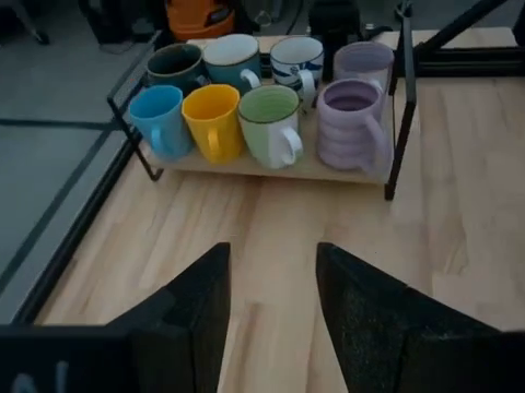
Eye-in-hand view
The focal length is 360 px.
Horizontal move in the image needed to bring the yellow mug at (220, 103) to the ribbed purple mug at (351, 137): right.
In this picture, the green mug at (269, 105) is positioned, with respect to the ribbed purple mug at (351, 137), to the left.
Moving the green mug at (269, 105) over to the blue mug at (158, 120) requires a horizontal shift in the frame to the left.
